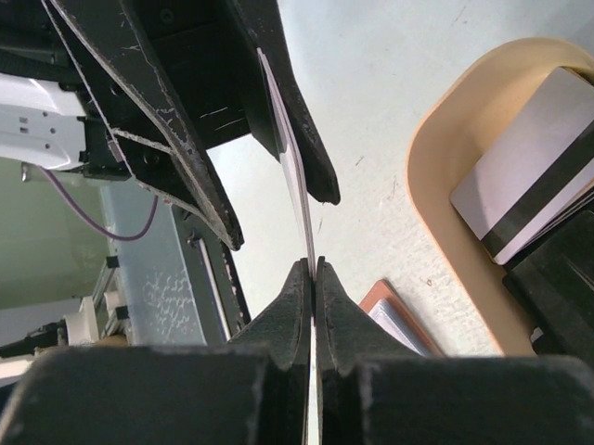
From the lens, the oval beige plastic tray at [472, 113] is about 218 millimetres away.
The left/right displacement of the oval beige plastic tray at [472, 113] relative to the tool tip is 86 millimetres right.
